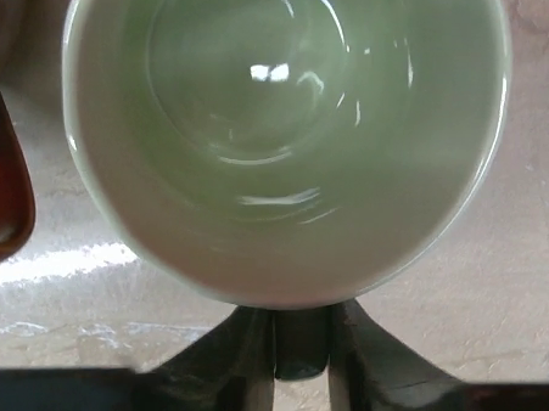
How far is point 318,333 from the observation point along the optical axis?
12.2cm

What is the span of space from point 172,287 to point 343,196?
0.092m

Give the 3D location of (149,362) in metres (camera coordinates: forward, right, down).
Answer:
(0.207, -0.054, 0.069)

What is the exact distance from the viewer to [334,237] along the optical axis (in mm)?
130

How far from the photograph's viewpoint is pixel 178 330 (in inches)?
8.05

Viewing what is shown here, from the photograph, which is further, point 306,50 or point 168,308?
point 168,308

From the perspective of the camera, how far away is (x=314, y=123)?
17.2 centimetres

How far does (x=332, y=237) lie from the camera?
0.427ft

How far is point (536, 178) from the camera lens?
0.196 m

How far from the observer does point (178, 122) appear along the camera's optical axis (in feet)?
0.566

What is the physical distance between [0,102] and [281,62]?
0.090m

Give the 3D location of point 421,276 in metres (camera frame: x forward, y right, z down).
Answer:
(0.205, 0.064, 0.031)

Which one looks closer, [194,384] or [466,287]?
[194,384]

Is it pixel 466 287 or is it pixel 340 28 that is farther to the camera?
pixel 466 287

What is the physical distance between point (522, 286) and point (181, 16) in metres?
0.180

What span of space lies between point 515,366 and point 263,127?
0.544 feet

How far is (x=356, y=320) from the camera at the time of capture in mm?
106

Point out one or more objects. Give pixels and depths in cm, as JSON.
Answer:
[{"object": "upright green mug", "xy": [284, 118], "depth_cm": 17.5}]
